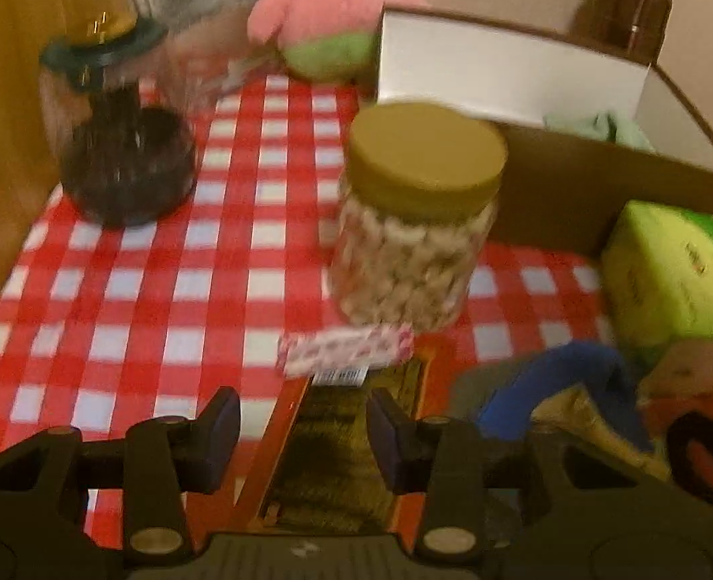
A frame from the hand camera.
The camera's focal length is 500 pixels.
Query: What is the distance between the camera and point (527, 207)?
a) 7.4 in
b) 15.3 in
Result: b
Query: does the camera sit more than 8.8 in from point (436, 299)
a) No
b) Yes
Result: b
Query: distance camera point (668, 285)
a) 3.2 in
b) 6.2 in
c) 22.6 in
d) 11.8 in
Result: d
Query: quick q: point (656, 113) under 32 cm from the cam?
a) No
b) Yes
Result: a
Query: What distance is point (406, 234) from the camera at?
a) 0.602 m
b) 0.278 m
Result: b
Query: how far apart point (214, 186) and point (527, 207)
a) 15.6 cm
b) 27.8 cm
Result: b
